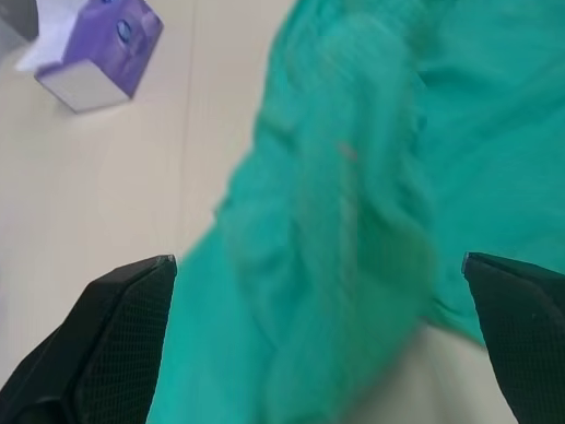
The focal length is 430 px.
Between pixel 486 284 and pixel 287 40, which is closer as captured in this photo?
pixel 486 284

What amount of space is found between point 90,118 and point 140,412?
19.46 inches

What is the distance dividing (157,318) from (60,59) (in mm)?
452

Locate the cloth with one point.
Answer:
(375,184)

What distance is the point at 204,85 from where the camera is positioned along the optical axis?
1.357 ft

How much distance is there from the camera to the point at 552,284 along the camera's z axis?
0.07m

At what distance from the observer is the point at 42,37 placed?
48.6cm

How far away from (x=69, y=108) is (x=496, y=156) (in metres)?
0.52

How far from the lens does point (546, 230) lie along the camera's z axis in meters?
0.18

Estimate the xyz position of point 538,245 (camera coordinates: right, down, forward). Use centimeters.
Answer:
(11.1, 1.5, 18.4)

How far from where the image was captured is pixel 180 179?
0.35 meters

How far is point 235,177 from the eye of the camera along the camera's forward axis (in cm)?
30.0

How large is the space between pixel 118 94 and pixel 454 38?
35.2 cm

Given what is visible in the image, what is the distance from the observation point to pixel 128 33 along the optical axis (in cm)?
47.8

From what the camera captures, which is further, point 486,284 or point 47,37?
point 47,37

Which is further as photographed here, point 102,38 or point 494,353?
point 102,38

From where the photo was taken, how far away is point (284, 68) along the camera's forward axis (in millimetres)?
330

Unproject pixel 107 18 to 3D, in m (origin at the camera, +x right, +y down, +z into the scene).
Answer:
(-0.186, -0.207, 0.461)
